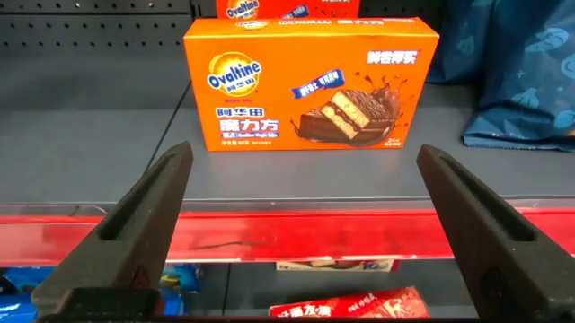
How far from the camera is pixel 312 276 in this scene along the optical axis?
24.63 inches

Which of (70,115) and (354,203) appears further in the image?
(70,115)

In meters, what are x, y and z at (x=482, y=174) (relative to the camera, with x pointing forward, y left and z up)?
(0.253, -0.171, -0.012)

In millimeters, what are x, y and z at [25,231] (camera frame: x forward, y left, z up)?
(225, 201, -55)

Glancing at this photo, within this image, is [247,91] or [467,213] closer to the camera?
[467,213]

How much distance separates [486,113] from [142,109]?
0.359 meters

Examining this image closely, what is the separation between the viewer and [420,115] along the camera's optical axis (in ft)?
1.064

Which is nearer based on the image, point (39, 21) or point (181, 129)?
point (181, 129)

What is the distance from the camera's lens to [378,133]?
266 mm

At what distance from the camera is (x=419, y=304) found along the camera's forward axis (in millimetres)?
478

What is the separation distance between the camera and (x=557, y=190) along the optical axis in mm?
239

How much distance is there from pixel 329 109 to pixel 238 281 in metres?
0.497

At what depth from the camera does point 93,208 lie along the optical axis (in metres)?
0.230

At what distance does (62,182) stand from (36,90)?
0.195 metres

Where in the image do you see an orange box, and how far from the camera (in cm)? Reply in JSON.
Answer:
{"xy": [311, 86], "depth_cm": 23.5}

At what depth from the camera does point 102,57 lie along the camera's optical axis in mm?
434

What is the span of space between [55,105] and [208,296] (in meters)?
0.450

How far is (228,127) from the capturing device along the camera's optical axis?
25.8cm
